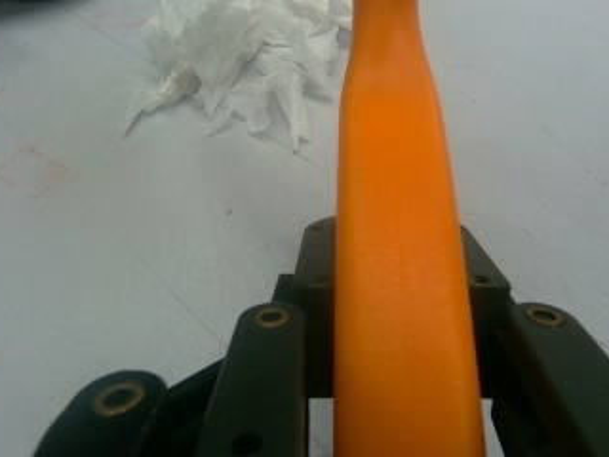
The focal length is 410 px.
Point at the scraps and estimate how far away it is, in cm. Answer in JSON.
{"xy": [238, 58], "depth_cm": 24.4}
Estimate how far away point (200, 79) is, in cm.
23.8
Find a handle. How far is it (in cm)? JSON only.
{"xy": [398, 237], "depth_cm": 7.9}
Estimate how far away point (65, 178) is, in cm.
23.1
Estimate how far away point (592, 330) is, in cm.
15.5
